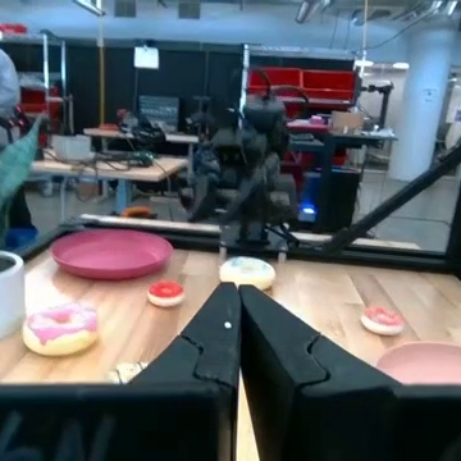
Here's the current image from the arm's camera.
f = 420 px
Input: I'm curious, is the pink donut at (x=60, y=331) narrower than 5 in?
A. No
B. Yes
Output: B
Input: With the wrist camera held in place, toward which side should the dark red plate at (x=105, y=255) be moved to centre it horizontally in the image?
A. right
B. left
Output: A
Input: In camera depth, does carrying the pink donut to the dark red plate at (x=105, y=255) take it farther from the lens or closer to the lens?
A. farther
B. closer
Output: A
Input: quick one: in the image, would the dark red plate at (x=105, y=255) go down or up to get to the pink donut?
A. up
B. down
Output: B
